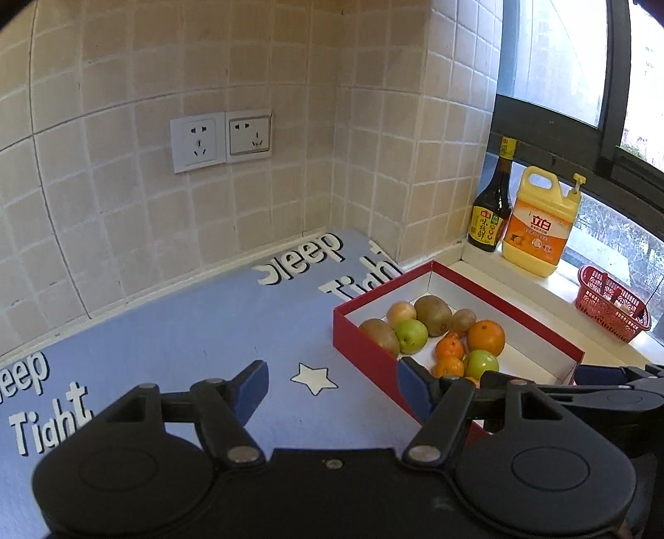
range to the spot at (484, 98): 47 cm
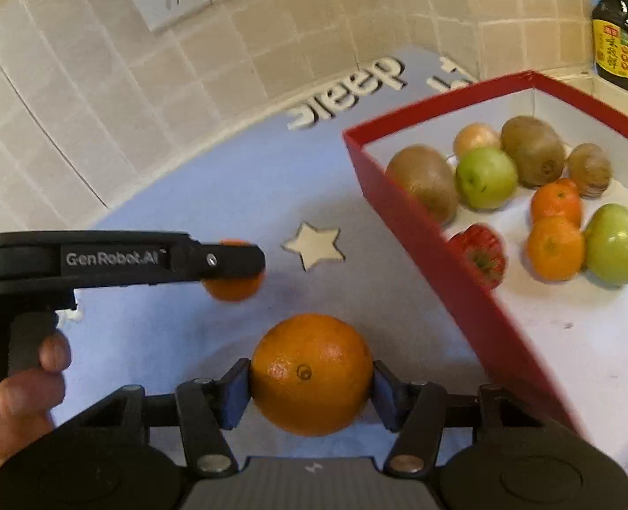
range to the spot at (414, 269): 22 cm
